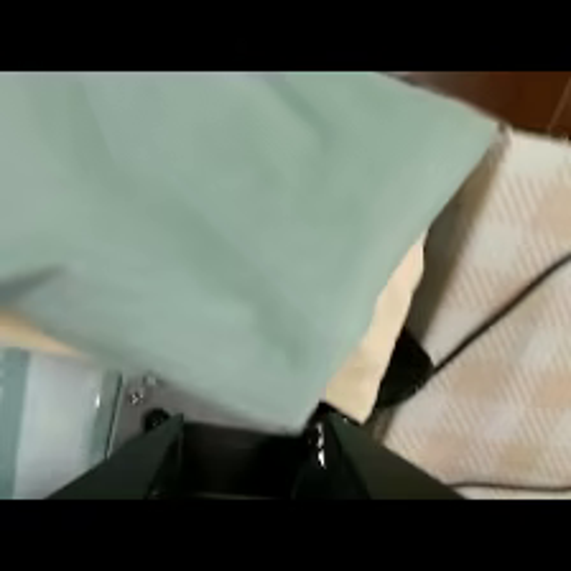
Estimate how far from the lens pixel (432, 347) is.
roughly 43.8 cm
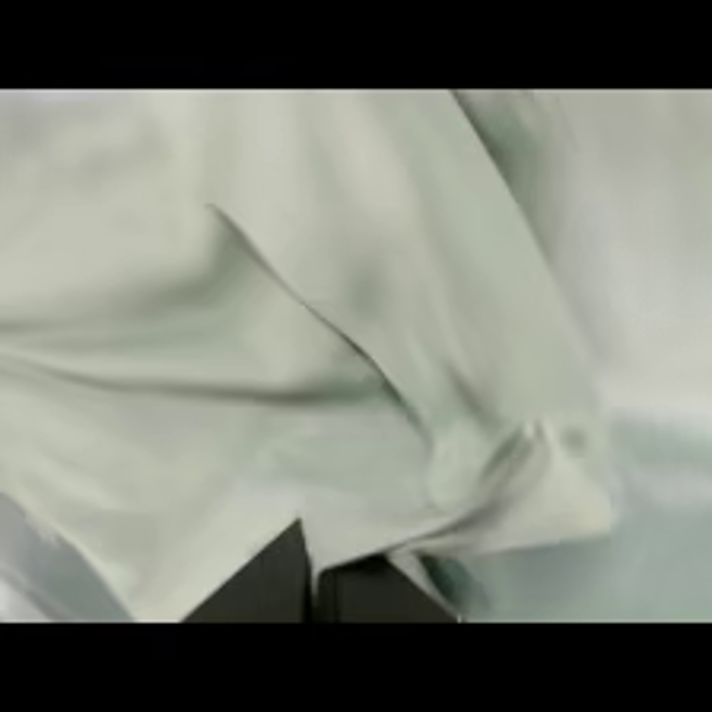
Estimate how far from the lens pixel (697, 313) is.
roughly 23.1 cm
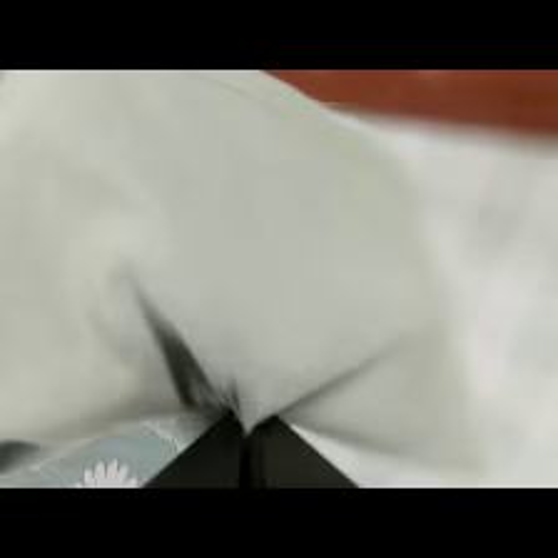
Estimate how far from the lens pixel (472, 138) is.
roughly 53.0 cm
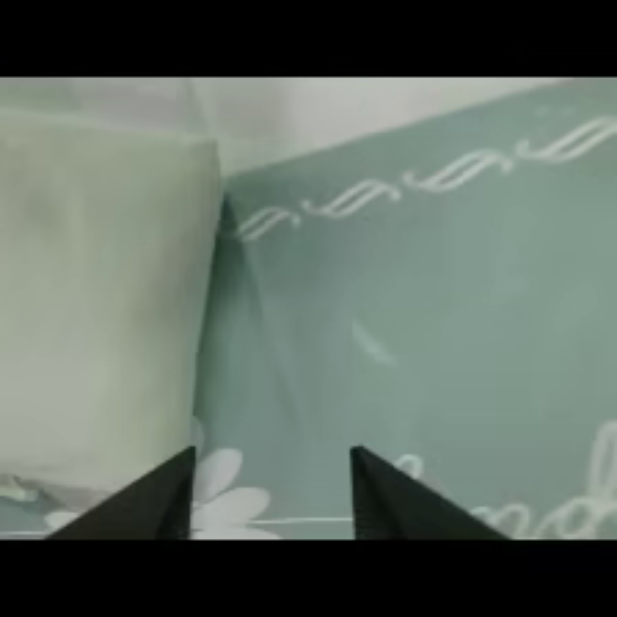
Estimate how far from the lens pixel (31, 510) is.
roughly 32.1 cm
